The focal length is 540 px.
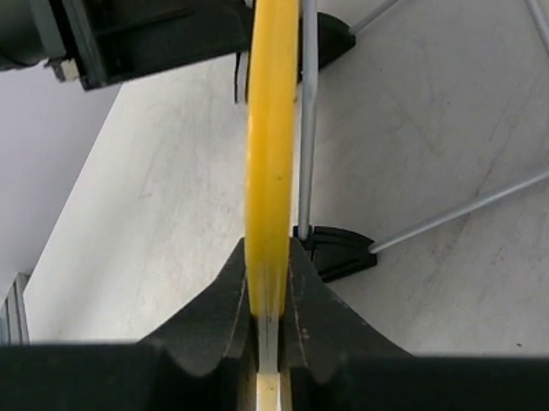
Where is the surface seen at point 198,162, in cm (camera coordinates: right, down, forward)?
(-6.5, -3.7, 45.4)

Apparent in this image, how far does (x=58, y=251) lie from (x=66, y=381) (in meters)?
0.713

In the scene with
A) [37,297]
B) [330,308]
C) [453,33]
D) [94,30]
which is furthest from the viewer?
[37,297]

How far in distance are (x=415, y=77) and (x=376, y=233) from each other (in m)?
0.087

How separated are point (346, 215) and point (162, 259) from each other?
0.679 ft

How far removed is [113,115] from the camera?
71.0 centimetres

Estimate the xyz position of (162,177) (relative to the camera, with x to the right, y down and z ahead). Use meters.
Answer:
(-0.105, -0.027, 0.502)

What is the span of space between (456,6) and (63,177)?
2.119ft

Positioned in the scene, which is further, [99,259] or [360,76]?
[99,259]

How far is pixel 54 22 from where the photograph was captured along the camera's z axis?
23.6 cm

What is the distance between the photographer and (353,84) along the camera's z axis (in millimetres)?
321

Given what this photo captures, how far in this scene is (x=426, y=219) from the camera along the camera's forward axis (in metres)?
0.243

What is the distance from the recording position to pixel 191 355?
7.2 centimetres

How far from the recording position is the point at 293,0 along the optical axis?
0.285ft

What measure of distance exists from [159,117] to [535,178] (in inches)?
16.89

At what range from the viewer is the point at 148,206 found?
505mm

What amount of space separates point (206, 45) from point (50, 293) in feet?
1.684

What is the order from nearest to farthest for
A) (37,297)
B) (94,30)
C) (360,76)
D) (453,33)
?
(94,30) → (453,33) → (360,76) → (37,297)

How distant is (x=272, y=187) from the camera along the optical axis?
0.081m

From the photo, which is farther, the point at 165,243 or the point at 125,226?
the point at 125,226

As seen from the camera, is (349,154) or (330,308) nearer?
(330,308)

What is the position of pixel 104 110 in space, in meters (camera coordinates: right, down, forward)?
(-0.245, -0.138, 0.769)

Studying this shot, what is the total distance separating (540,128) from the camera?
0.703ft
